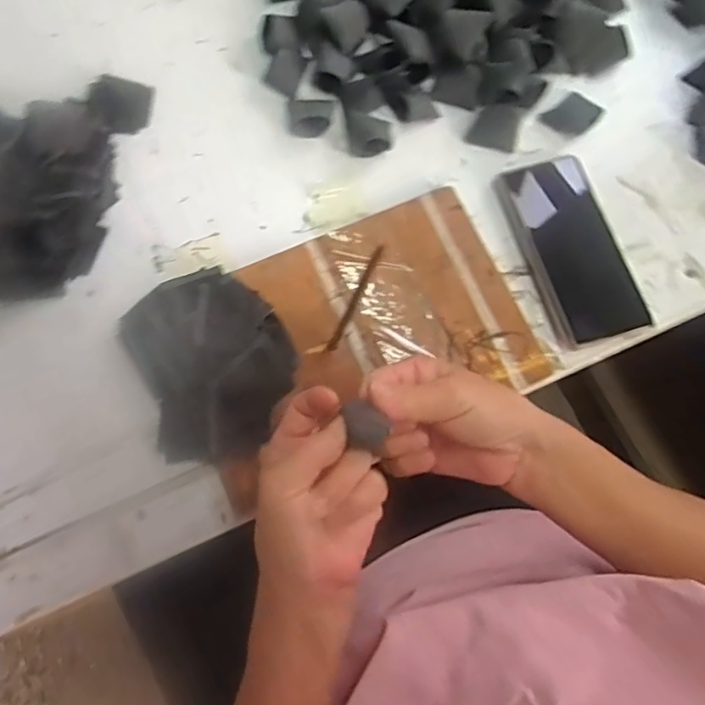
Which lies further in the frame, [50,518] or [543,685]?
[50,518]

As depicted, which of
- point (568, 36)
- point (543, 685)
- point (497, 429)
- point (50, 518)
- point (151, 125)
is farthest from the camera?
point (568, 36)

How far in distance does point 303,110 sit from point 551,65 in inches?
9.44

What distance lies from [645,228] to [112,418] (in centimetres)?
48.2

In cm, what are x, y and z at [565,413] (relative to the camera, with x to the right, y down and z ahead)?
(42.6, 11.5, 128.4)

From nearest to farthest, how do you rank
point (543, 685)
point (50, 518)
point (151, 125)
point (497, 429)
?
point (543, 685) → point (497, 429) → point (50, 518) → point (151, 125)

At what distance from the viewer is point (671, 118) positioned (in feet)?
1.76

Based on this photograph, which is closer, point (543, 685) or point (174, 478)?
point (543, 685)

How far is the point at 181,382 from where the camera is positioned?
41.9cm

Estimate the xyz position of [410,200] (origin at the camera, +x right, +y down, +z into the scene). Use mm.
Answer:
(46, -136, 485)

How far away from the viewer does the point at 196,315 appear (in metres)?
0.41

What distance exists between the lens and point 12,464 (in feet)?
1.36

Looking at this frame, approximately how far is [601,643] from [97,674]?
1.15m

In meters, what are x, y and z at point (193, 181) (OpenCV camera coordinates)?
(-0.145, -0.155, 0.460)

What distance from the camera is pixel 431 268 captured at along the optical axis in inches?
18.71

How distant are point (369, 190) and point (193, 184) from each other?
158mm

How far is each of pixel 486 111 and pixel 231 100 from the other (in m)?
0.23

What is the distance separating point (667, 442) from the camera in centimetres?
107.9

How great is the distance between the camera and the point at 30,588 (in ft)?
1.32

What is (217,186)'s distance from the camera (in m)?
0.46

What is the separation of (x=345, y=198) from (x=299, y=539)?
291mm

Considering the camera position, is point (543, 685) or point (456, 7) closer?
point (543, 685)

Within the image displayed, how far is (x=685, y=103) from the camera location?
539 millimetres
